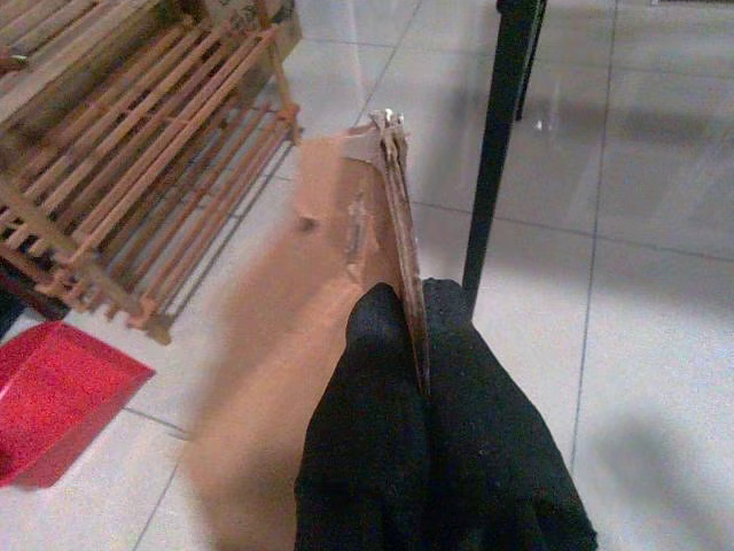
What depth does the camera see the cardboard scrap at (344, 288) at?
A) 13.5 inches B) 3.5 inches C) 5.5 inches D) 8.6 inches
C) 5.5 inches
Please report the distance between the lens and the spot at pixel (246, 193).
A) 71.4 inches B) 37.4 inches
B) 37.4 inches
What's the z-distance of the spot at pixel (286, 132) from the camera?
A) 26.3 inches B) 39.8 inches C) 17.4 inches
B) 39.8 inches
